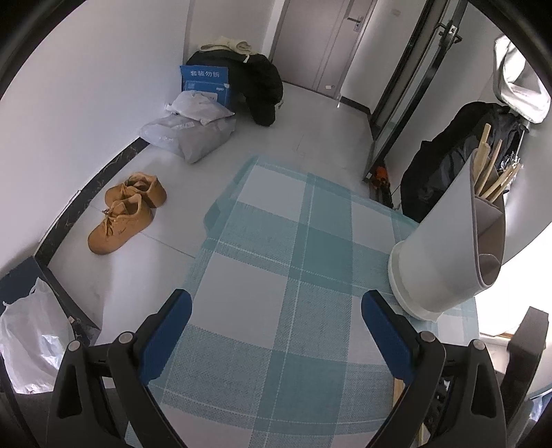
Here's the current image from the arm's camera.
Operator: Would you say point (401, 239) sits under 0.6 meters away from the camera? Reply YES or NO.
Robot: YES.
Operator: Range to point (238, 333)? Reply in plain English.
Robot: About 0.160 meters from the camera.
Operator: What distance separates point (401, 239) from point (104, 205)? Reply in plain English.
Robot: Around 0.947 meters, point to point.
Operator: How do point (264, 223) and point (104, 205) compare, which is closer to the camera? Reply in plain English.
Robot: Should be point (264, 223).
Operator: Which has the larger distance to the camera, point (329, 248) or point (134, 263)? Reply in plain English.
Robot: point (134, 263)
